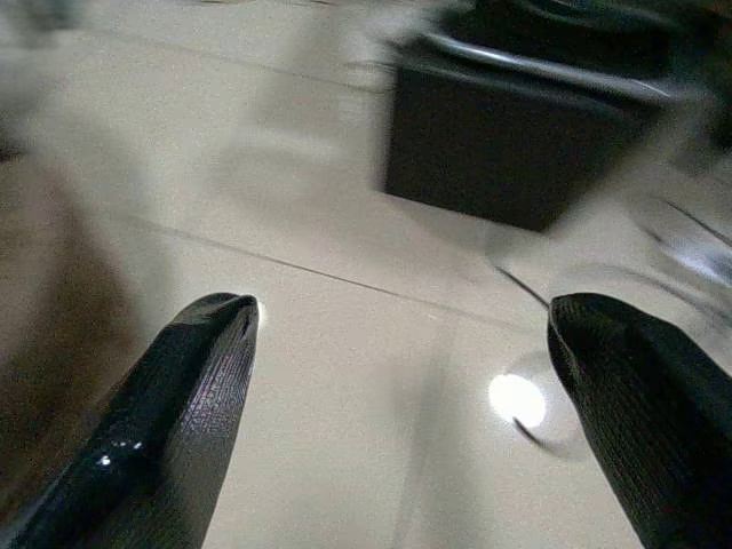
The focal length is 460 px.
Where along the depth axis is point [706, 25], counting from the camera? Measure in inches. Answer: I'd say 33.0in.
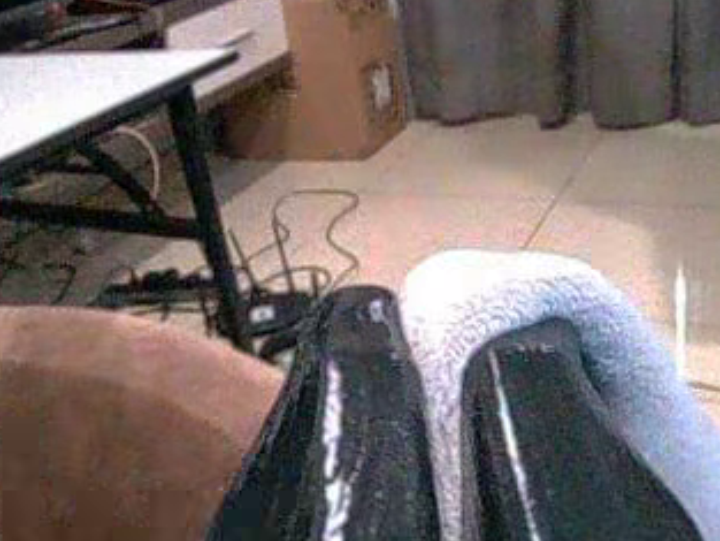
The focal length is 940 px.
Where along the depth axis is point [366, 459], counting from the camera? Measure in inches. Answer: I'd say 2.7in.
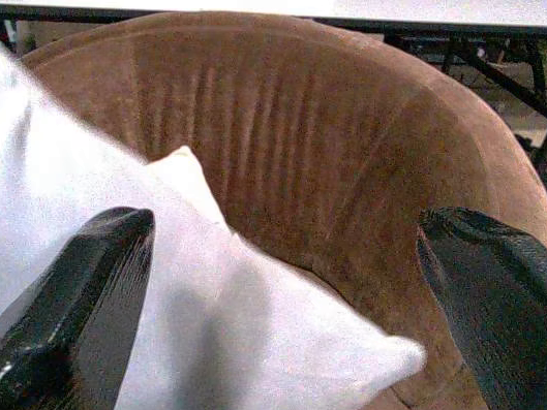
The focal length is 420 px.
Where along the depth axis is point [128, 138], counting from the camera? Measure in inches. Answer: I'd say 26.9in.
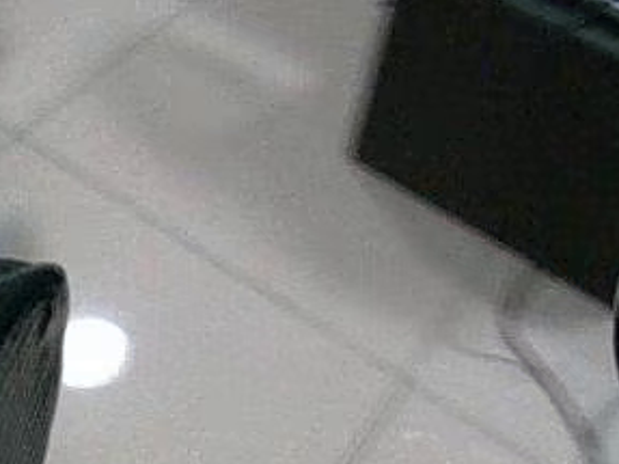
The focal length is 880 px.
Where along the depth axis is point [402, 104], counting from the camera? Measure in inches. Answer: I'd say 39.0in.
